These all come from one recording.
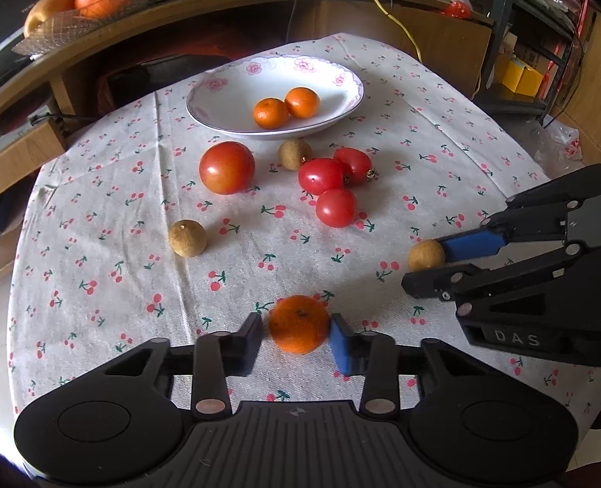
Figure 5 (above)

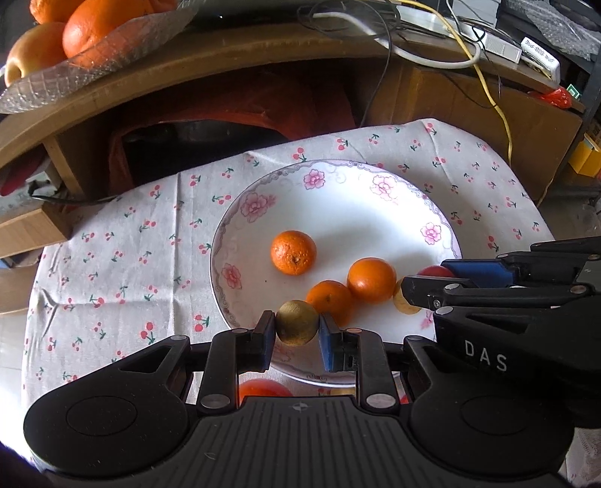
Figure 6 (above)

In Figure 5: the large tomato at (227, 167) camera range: 19.9 centimeters.
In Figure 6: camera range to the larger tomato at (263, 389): 14.5 centimeters.
